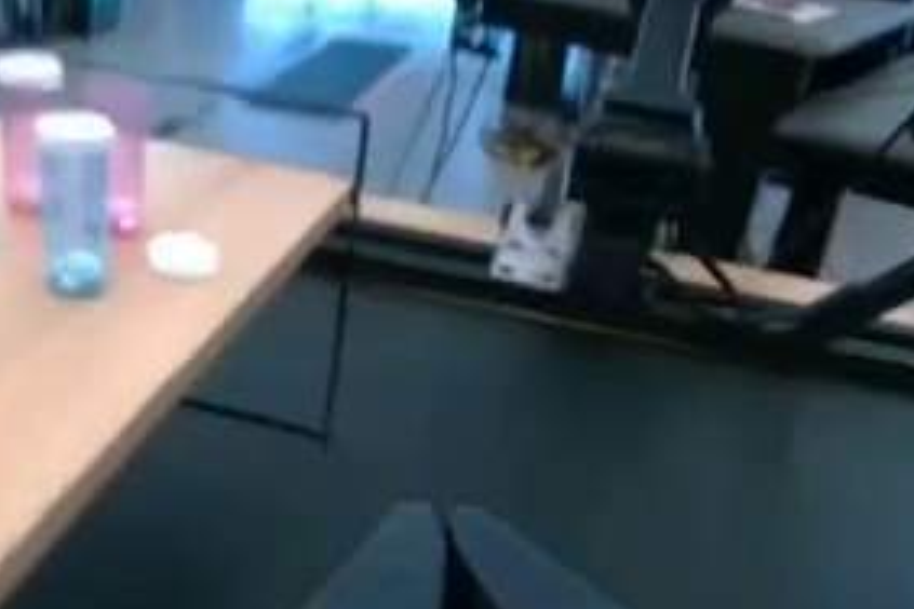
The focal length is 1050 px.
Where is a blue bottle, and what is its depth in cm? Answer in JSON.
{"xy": [72, 131], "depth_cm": 38.0}
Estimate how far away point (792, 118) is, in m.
1.095
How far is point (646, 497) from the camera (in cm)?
56.6
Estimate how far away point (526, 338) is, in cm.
71.8
